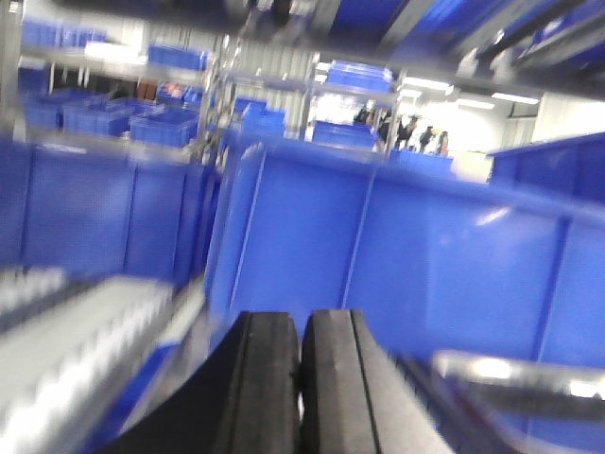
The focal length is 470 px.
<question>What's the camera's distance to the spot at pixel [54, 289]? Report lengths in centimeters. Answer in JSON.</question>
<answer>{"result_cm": 62.9}</answer>
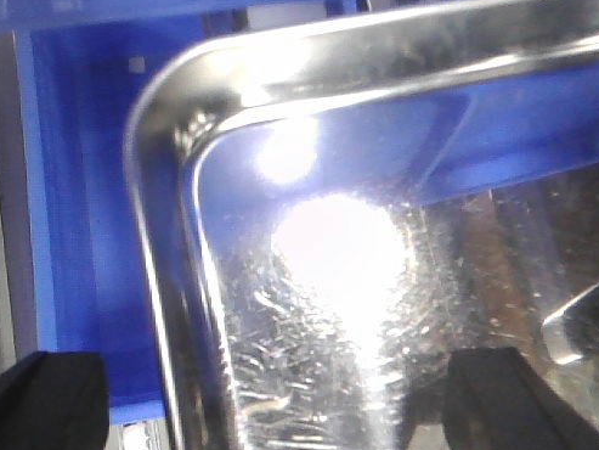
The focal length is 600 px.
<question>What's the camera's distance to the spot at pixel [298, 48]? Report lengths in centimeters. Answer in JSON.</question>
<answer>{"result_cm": 13.5}</answer>
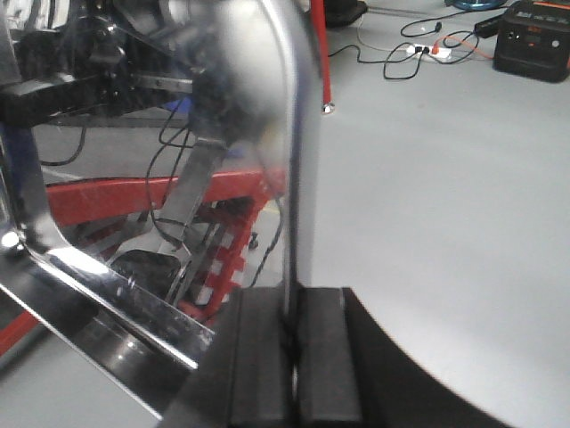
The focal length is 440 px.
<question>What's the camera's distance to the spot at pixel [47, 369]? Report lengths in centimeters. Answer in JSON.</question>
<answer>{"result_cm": 175.7}</answer>
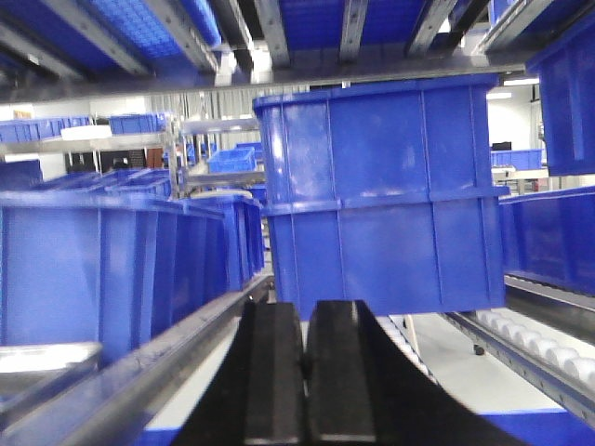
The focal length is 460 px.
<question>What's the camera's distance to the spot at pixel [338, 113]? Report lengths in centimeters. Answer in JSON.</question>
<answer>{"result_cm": 64.2}</answer>
